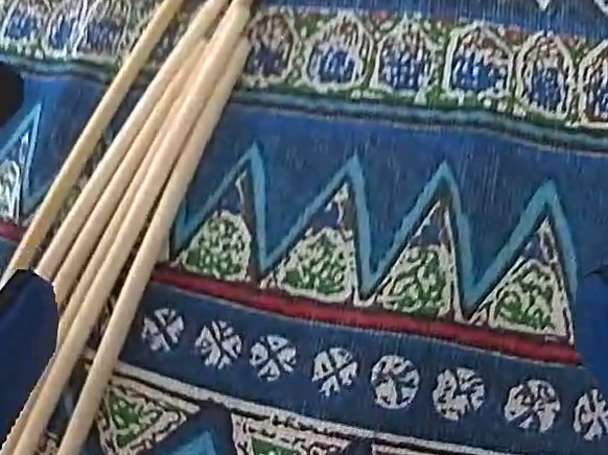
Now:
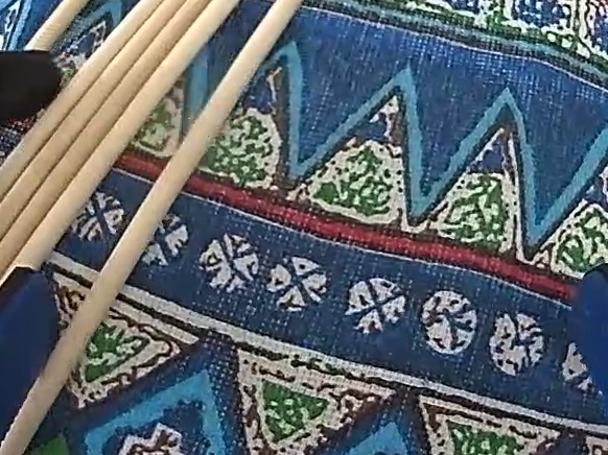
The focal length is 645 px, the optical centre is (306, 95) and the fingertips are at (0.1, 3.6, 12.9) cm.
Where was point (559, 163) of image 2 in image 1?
[496, 225]
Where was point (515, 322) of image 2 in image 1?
[456, 375]
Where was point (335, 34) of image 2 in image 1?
[291, 133]
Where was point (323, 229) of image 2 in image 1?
[290, 309]
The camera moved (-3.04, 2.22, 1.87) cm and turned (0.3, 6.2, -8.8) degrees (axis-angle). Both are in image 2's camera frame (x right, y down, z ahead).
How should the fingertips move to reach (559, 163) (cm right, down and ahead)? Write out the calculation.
Match in image 1: (496, 225)
Lens distortion: large, but it mostly cancels out here
Corrected for the turn = (496, 225) rotated by (-0.3, -6.2, 8.8) degrees = (401, 247)
Shift in x = 401 − 559 = -158 px
Pixels from centre = 401 − 306 = 95 px
Depth = (focal length × move right − pixels from centre × move ahead) / shift = (645 × (-3.04) − 95 × 1.87) / (-158) = (-1960.8 − 177.65) / (-158) = -2138.45 / (-158) = 13.5 cm
Right of the camera ≈ 5.6 cm
Down from the camera ≈ 1.5 cm
From the fingertips = (right, down, depth) − fingertips = (5.6, 1.5, 13.5) − (0.1, 3.6, 12.9) = (5.5, -2.1, 0.6) cm
Between the fingers? no
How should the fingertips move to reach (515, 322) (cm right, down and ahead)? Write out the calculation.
Match in image 1: (456, 375)
Lens distortion: large, but it mostly cancels out here
Corrected for the turn = (456, 375) rotated by (-0.3, -6.2, 8.8) degrees = (341, 389)
Shift in x = 341 − 515 = -174 px
Pixels from centre = 341 − 306 = 35 px
Depth = (focal length × move right − pixels from centre × move ahead) / shift = (645 × (-3.04) − 35 × 1.87) / (-174) = (-1960.8 − 65.45) / (-174) = -2026.25 / (-174) = 11.6 cm
Right of the camera ≈ 4.1 cm
Down from the camera ≈ 4.5 cm
From the fingertips = (right, down, depth) − fingertips = (4.1, 4.5, 11.6) − (0.1, 3.6, 12.9) = (4.0, 0.9, -1.3) cm
Between the fingers? maybe
